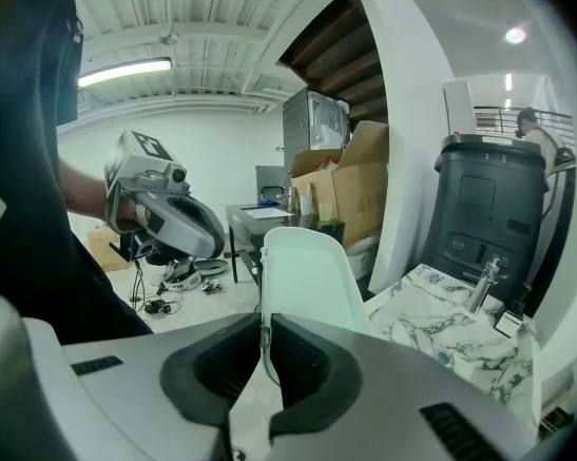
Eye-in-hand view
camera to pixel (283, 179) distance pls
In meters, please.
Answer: Around 3.131 m
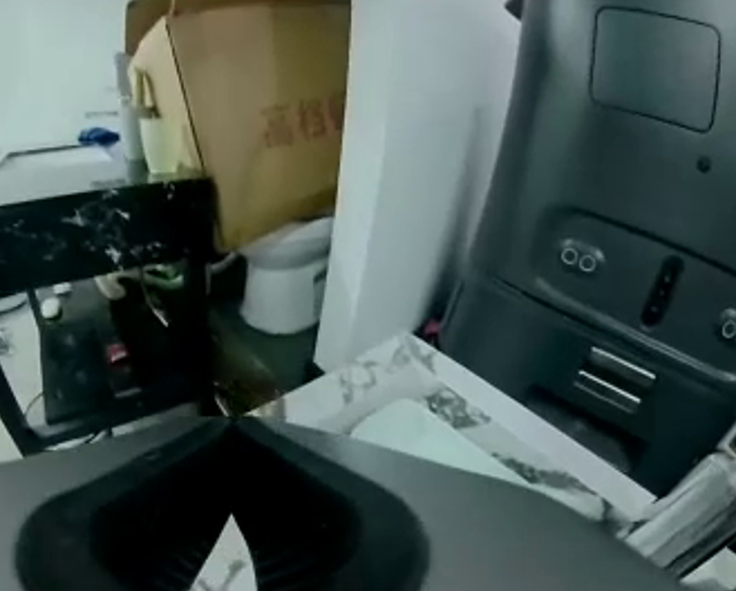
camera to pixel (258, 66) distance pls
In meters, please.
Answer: Around 0.523 m
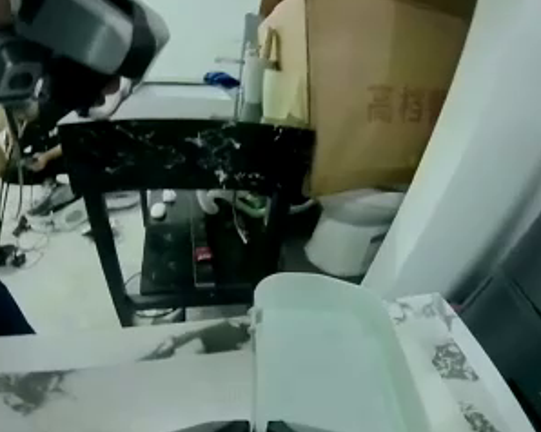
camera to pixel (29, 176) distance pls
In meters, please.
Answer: Around 1.553 m
